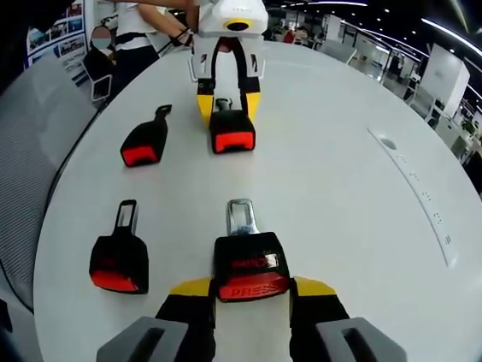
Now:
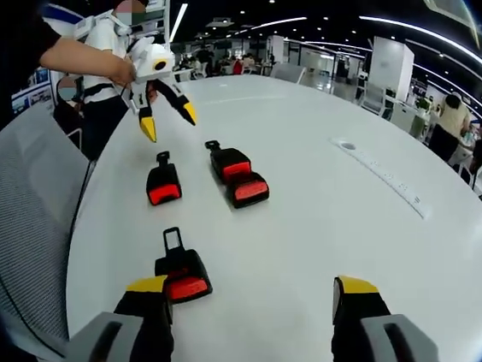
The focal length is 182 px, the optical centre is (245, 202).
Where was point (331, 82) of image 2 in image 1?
[382, 75]
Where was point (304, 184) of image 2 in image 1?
[319, 176]
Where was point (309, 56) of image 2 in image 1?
[365, 44]
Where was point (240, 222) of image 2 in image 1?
[212, 210]
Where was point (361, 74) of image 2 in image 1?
[413, 76]
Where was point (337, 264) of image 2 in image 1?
hidden
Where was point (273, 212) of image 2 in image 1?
[262, 206]
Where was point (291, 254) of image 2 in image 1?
hidden
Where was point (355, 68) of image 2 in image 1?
[409, 69]
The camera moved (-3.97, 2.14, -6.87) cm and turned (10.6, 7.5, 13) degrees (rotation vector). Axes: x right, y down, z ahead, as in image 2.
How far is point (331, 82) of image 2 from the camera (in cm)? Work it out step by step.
Match in image 1: (382, 75)
Lens distortion: too large to triangulate
Depth ~ 380.8 cm
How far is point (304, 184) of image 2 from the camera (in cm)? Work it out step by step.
Match in image 1: (319, 176)
Lens distortion: too large to triangulate
Depth ~ 28.0 cm
